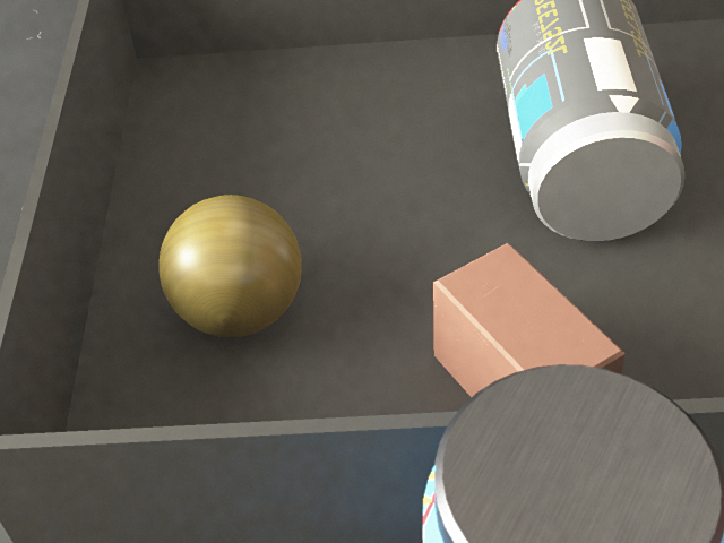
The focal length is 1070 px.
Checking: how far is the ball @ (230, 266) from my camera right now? I'd say 399 mm.
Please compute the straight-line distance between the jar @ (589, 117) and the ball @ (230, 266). Approximately 153 mm.
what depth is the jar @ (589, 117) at Approximately 423 mm.
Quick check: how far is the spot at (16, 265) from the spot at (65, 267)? They're about 51 mm apart.
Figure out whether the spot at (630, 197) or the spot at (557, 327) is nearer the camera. The nearer one is the spot at (557, 327).
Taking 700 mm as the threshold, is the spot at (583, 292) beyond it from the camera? no
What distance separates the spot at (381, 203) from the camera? It's 487 mm away.
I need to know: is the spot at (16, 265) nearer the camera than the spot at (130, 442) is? no
